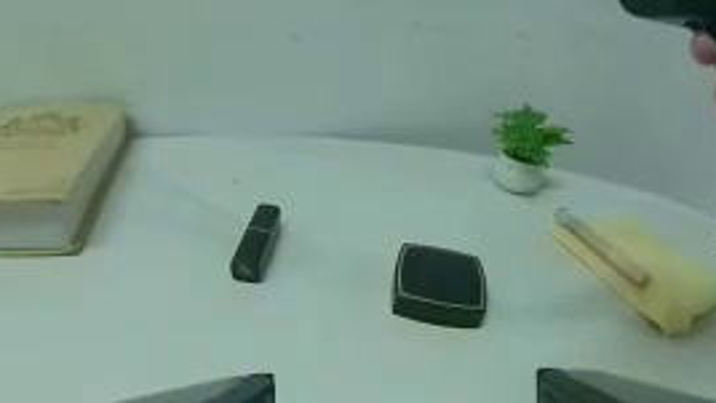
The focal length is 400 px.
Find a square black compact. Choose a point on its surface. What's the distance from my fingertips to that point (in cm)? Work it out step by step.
Where the fingertips would meet: pixel (442, 371), depth ~ 11.0 cm
Square black compact: pixel (439, 284), depth ~ 27.8 cm
Ahead = object depth - fingertip depth = 27.8 - 11.0 = 16.8 cm
Right of the fingertips ~ 0.9 cm
Down from the fingertips ~ 1.6 cm
Distance = sqrt(ahead**2 + right**2 + down**2) = sqrt(16.8**2 + 0.9**2 + 1.6**2) = 16.9 cm
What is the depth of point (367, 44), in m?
0.499
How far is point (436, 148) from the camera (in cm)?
62.0
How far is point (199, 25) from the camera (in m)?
0.400
